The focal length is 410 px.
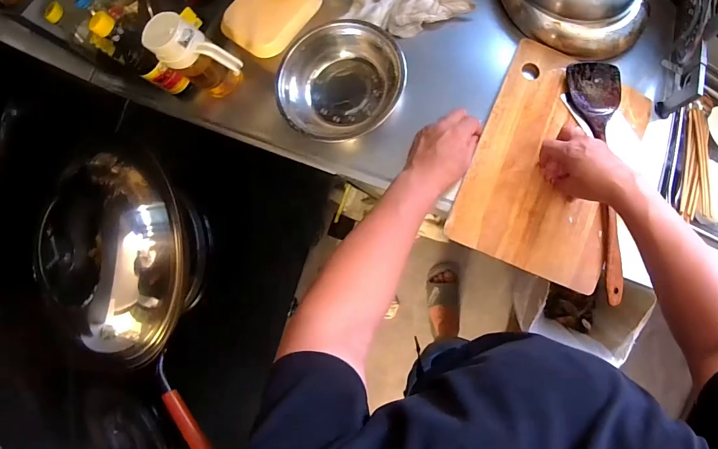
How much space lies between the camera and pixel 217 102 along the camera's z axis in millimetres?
714

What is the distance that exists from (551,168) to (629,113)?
0.18 meters

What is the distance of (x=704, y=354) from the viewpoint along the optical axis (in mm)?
265

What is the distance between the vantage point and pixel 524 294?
67.9 centimetres

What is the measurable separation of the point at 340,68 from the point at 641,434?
2.059ft

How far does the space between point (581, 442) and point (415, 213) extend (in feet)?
1.08

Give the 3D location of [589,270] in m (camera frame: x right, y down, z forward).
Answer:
(0.338, 0.071, 0.526)

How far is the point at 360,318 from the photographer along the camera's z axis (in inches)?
15.67

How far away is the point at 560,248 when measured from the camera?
538 millimetres

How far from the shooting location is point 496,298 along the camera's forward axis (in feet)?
4.04

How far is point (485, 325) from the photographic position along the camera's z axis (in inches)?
48.15

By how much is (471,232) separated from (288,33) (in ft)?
1.40

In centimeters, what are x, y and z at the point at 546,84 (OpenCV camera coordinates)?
(28.5, -22.0, 55.3)

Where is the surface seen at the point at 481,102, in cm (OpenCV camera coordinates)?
(20.0, -20.6, 63.2)

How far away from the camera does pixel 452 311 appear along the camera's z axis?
1304mm

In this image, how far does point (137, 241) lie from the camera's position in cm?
49.9
